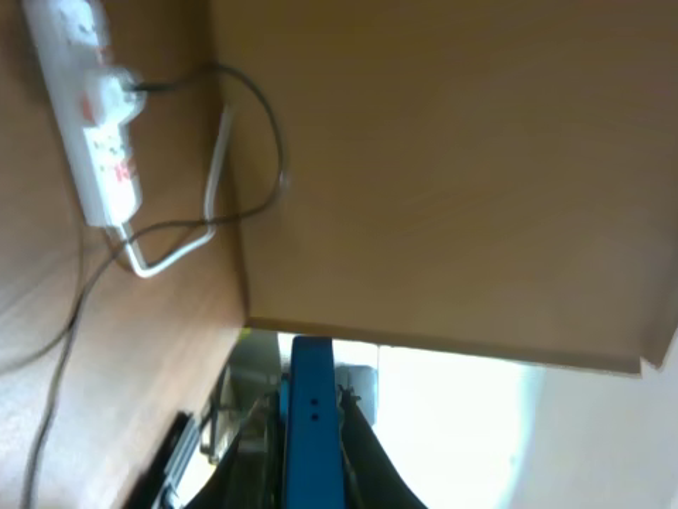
**is the surface at (x=139, y=420) closer than 140 centimeters to the camera**
Yes.

**In terms of distance to the camera, which is greater: the surface at (x=550, y=249) or the surface at (x=485, y=423)?**
That would be the surface at (x=485, y=423).

**Order the surface at (x=533, y=177) and the surface at (x=150, y=106) by distance to the camera: which is closest?**
It's the surface at (x=150, y=106).

**Nearer to camera: the surface at (x=493, y=72), or the surface at (x=355, y=224)?**
Closer: the surface at (x=493, y=72)

